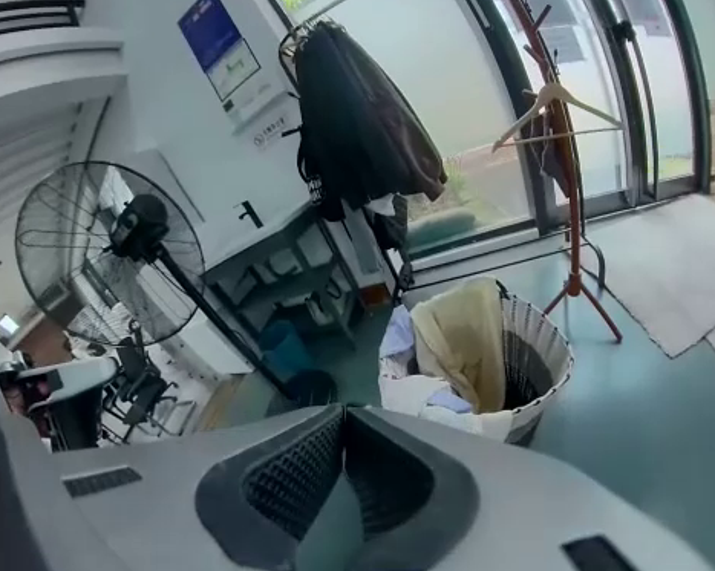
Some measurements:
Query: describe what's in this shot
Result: A gripper points into a bright room with a laundry basket of clothes, a black pedestal fan, dark garments on a rack, a coat stand with an empty hanger, a sink counter and glass doors.
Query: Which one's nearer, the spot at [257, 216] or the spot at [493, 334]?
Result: the spot at [493, 334]
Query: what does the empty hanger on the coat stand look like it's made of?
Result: Light-coloured wood, with a metal hook
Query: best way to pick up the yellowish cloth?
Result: Pinch a top fold and lift straight up slowly
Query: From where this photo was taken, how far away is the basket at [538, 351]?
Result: 50.2 cm
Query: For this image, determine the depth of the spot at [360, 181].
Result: 77.1 cm
